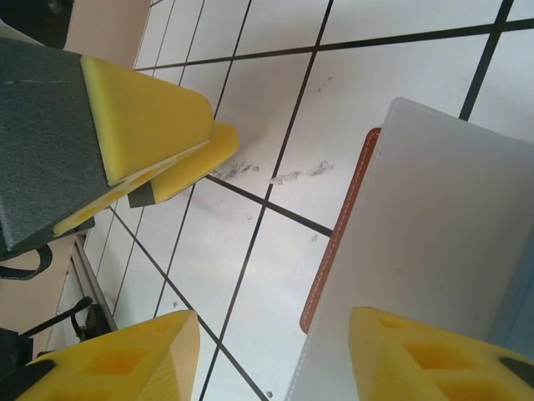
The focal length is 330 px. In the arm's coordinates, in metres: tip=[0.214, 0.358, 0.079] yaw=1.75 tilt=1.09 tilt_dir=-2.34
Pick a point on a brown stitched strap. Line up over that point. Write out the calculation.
Brown stitched strap: pixel (371, 138)
Where the gripper would land: (396, 322)
Offset right in the image ≈ 0.006 m (as if seen from straight overhead; perspective puts the point's pixel left of the landing spot)
Offset up in the image ≈ 0.080 m
Image right, in the arm's axes = (cos(yaw), sin(yaw)) = (cos(1.75), sin(1.75)) = (-0.178, 0.984)
Image up, in the arm's axes = (-sin(yaw), cos(yaw)) = (-0.984, -0.178)
Move = offset right × image right + offset up × image up = 0.006 × (-0.178, 0.984) + 0.080 × (-0.984, -0.178) = (-0.080, -0.008) m
Target = tip + move = (0.214, 0.358) + (-0.080, -0.008) = (0.134, 0.350) m
Distance to move = √((-0.080)² + (-0.008)²) = 0.080 m
Lined up before moving (within 0.02 m)? 0.080 ≥ 0.02, so no
